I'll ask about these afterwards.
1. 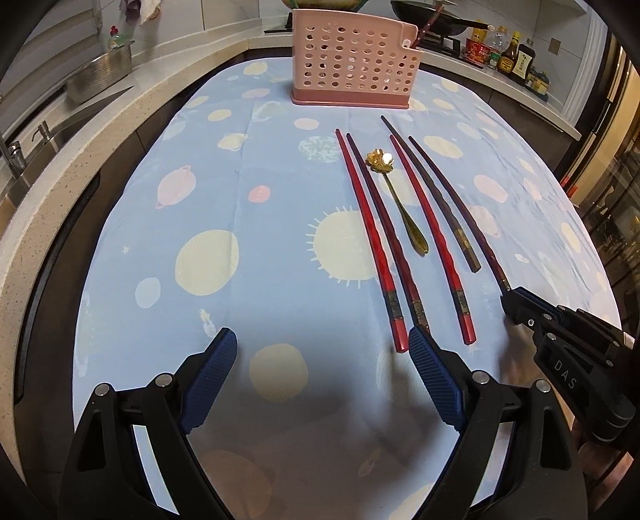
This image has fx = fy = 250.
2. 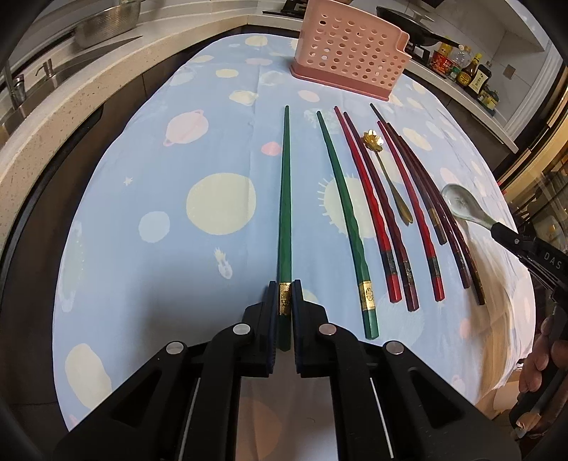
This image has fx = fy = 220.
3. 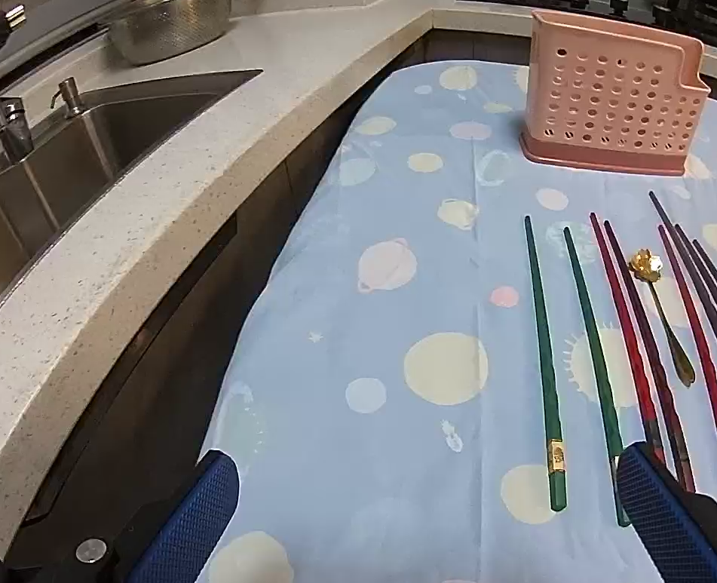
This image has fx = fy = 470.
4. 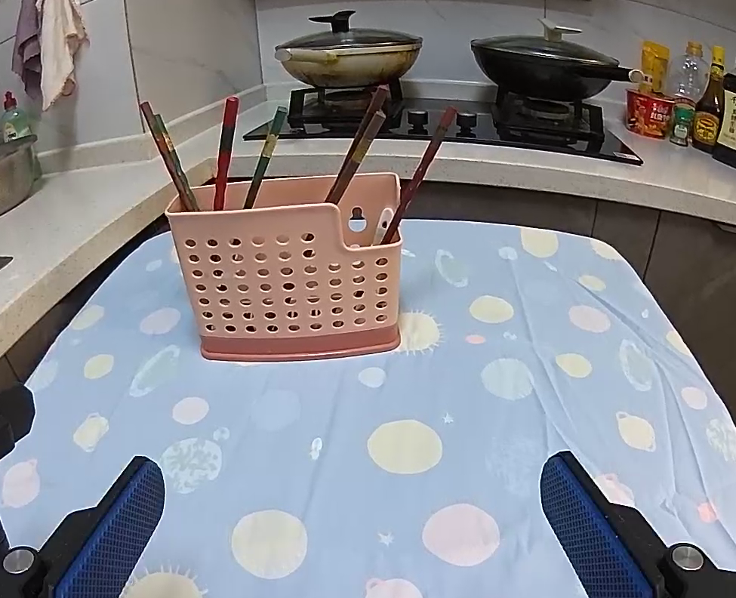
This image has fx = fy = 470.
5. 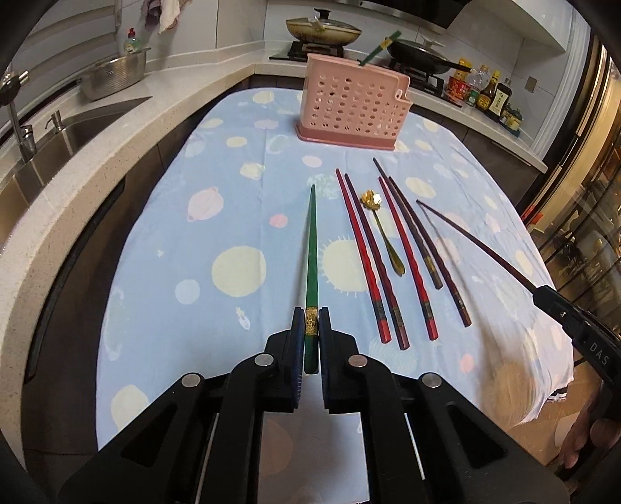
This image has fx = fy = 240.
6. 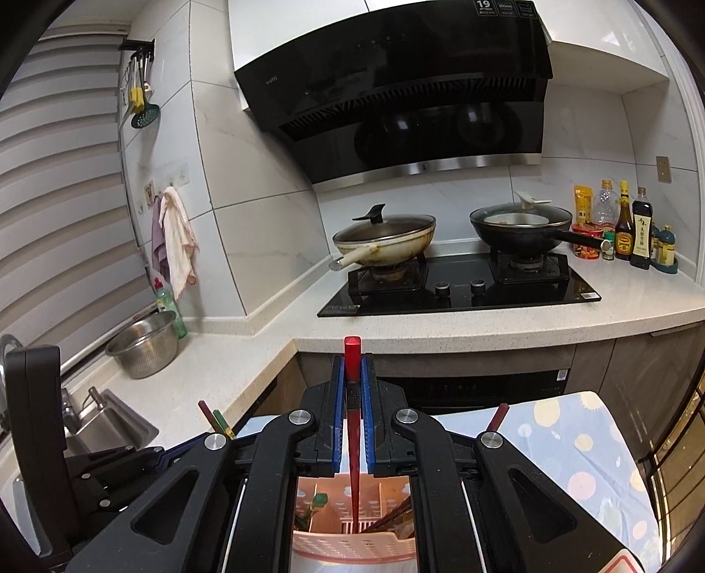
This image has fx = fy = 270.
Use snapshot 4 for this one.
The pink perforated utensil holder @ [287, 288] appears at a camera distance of 37cm.
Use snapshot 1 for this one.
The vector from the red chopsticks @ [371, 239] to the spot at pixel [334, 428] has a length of 13cm.
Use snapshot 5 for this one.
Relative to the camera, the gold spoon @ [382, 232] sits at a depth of 27cm.
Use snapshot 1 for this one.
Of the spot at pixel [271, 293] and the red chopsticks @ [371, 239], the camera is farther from the red chopsticks @ [371, 239].
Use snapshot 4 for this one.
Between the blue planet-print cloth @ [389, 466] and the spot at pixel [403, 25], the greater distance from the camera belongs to the spot at pixel [403, 25].
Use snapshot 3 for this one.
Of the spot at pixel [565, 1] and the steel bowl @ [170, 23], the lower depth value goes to the steel bowl @ [170, 23].
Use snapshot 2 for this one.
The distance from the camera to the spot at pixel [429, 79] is 50cm.
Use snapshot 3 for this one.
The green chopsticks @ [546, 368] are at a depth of 26cm.
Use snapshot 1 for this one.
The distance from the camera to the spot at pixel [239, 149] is 23cm.
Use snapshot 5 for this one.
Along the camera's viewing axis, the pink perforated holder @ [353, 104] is 32cm out.
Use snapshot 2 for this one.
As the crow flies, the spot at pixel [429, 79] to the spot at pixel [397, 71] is 48cm.
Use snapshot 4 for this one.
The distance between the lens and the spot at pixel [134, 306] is 48cm.
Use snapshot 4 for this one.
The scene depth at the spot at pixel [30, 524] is 25cm.
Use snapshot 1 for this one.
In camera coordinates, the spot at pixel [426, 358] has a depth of 9cm.
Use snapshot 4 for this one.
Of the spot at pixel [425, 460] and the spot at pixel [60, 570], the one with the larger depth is the spot at pixel [425, 460].
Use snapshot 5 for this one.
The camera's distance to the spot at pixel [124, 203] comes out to 25cm.
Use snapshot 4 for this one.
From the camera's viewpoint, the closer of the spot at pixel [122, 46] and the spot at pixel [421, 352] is the spot at pixel [421, 352].
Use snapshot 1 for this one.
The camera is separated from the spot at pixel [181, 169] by 21cm.
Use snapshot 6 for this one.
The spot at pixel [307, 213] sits 104cm from the camera.
